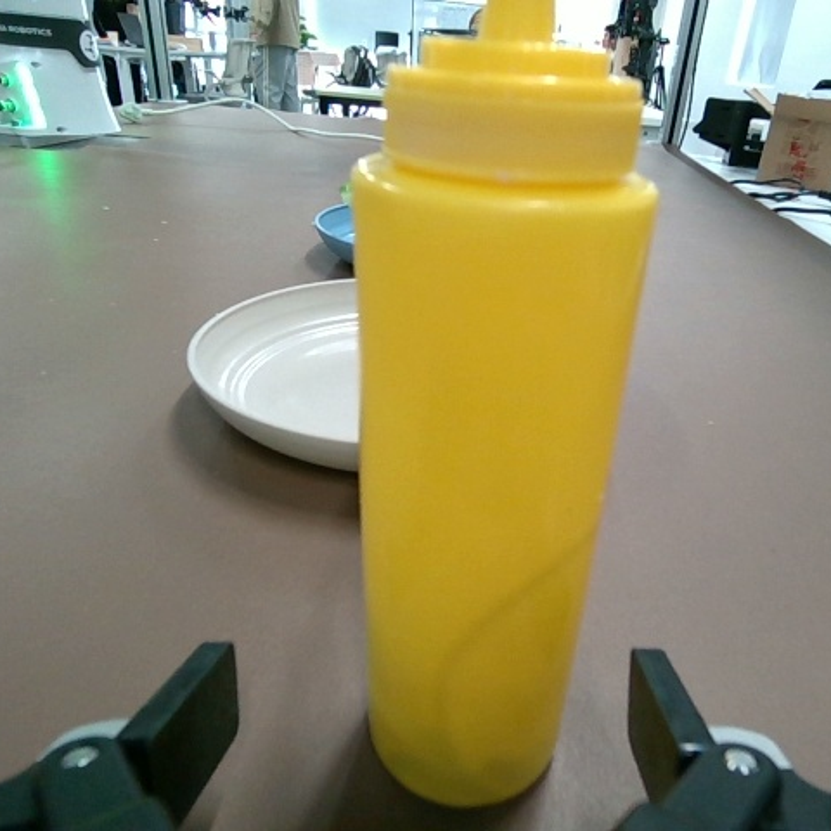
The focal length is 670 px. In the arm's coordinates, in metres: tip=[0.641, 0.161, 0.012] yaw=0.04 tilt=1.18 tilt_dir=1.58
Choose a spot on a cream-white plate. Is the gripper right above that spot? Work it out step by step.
Cream-white plate: at (274, 362)
Spot straight below the gripper: (437, 716)
Gap right in the image ≈ -0.090 m
Gap up in the image ≈ 0.191 m
Image right, in the arm's axes = (cos(yaw), sin(yaw)) = (cos(0.04), sin(0.04)) = (0.999, 0.040)
Image up, in the arm's axes = (-sin(yaw), cos(yaw)) = (-0.040, 0.999)
Move = gap right × image right + gap up × image up = -0.090 × (0.999, 0.040) + 0.191 × (-0.040, 0.999) = (-0.098, 0.187) m
Target = tip + move = (0.641, 0.161) + (-0.098, 0.187) = (0.543, 0.348) m
Distance to move = √((-0.098)² + 0.187²) = 0.211 m
Lined up (within 0.02 m)? 0.211 ≥ 0.02, so no
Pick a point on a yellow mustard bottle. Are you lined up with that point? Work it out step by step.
Yellow mustard bottle: at (504, 212)
Spot straight below the gripper: (437, 716)
Gap right in the image ≈ 0.005 m
Gap up in the image ≈ -0.028 m, ignoring height (the point only appears above the landing spot because of the viewpoint)
Image right, in the arm's axes = (cos(yaw), sin(yaw)) = (cos(0.04), sin(0.04)) = (0.999, 0.040)
Image up, in the arm's axes = (-sin(yaw), cos(yaw)) = (-0.040, 0.999)
Move = gap right × image right + gap up × image up = 0.005 × (0.999, 0.040) + (-0.028) × (-0.040, 0.999) = (0.006, -0.028) m
Target = tip + move = (0.641, 0.161) + (0.006, -0.028) = (0.647, 0.133) m
Distance to move = √(0.006² + (-0.028)²) = 0.029 m
Lined up (within 0.02 m)? 0.029 ≥ 0.02, so no
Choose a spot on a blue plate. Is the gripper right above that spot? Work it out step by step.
Blue plate: at (334, 220)
Spot straight below the gripper: (437, 716)
Gap right in the image ≈ -0.103 m
Gap up in the image ≈ 0.426 m
Image right, in the arm's axes = (cos(yaw), sin(yaw)) = (cos(0.04), sin(0.04)) = (0.999, 0.040)
Image up, in the arm's axes = (-sin(yaw), cos(yaw)) = (-0.040, 0.999)
Move = gap right × image right + gap up × image up = -0.103 × (0.999, 0.040) + 0.426 × (-0.040, 0.999) = (-0.120, 0.421) m
Target = tip + move = (0.641, 0.161) + (-0.120, 0.421) = (0.521, 0.582) m
Distance to move = √((-0.120)² + 0.421²) = 0.438 m
Lined up (within 0.02 m)? 0.438 ≥ 0.02, so no
